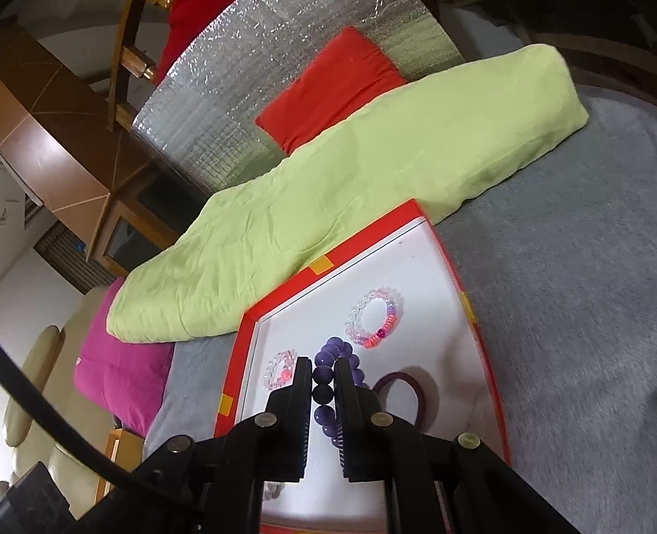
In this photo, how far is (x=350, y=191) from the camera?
0.32 metres

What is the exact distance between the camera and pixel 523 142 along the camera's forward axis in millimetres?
206

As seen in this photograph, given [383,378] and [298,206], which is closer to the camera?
[383,378]

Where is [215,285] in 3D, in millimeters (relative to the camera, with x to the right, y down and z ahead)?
(-166, 25, 391)

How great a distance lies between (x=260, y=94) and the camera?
720mm

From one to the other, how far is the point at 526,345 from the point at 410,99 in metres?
0.29

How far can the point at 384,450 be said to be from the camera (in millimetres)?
67

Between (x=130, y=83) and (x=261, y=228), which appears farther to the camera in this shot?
(x=130, y=83)

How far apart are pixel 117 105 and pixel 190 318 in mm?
1013

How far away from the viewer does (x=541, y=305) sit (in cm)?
14.9

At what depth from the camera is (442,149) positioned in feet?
0.81

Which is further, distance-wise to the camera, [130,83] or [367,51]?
[130,83]

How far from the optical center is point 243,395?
11.56 inches

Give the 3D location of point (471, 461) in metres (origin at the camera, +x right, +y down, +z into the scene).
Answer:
(0.039, 0.050, 0.054)

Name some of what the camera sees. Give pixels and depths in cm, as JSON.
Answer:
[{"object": "purple beads", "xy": [324, 380], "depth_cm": 11.5}]

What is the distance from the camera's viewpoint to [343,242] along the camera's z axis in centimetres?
29.8

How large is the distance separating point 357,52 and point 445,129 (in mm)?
534

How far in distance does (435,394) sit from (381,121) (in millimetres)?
305
